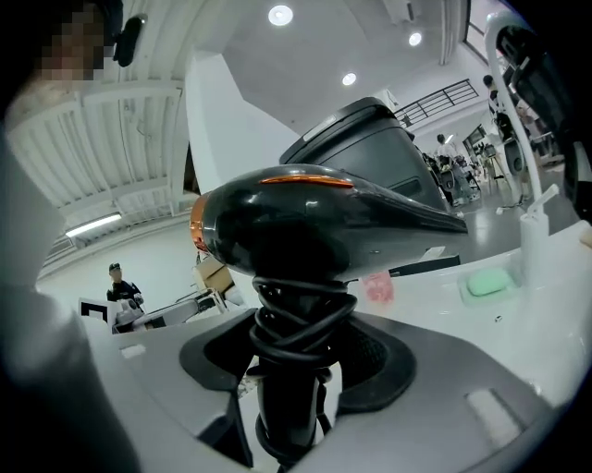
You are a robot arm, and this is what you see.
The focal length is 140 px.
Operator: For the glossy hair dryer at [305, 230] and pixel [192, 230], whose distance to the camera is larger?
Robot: The farther one is pixel [192, 230].
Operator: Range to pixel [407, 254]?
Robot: Approximately 8.6cm.
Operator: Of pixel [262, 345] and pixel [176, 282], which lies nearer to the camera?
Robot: Pixel [262, 345], I think.
